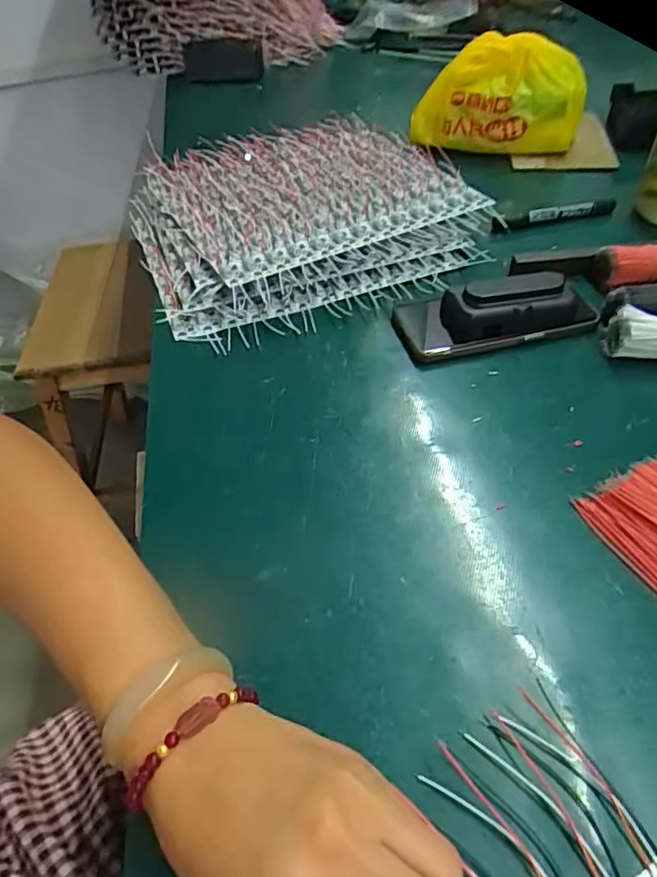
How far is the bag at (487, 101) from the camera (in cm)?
65.6
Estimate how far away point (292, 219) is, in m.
0.570
